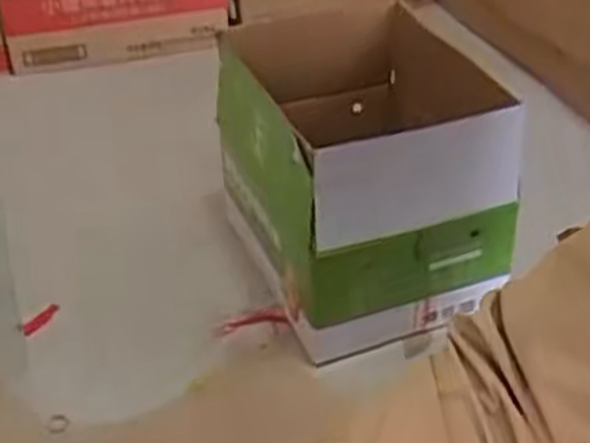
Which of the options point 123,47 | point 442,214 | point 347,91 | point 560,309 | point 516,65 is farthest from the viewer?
point 123,47

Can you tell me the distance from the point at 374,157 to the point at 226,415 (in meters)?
0.388

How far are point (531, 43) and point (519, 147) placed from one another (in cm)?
61.8

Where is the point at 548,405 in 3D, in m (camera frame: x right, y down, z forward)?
(0.087, 0.063, 0.312)

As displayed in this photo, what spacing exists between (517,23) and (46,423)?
3.356ft

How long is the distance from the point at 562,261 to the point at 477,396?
2.36 inches

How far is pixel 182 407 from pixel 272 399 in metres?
0.109

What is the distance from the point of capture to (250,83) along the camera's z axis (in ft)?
3.959

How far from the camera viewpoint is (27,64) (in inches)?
72.90

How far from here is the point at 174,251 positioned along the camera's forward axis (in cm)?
126.6

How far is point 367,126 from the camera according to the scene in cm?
137.8

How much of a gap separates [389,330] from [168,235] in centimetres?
32.4

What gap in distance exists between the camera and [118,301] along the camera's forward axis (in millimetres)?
1274

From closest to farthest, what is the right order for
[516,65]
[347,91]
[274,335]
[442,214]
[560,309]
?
[560,309], [442,214], [274,335], [347,91], [516,65]

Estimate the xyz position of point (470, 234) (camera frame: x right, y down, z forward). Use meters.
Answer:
(0.222, 0.017, 1.143)

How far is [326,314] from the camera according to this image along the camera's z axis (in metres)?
1.118

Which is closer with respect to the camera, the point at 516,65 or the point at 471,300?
the point at 471,300

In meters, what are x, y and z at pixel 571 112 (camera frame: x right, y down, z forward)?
(0.520, -0.203, 1.674)

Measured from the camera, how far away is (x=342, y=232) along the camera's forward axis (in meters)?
1.026

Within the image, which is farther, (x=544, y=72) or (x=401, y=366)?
(x=544, y=72)

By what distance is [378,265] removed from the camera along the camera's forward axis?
110.6 cm

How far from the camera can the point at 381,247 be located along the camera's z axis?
1.093 m

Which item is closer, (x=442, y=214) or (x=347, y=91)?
(x=442, y=214)
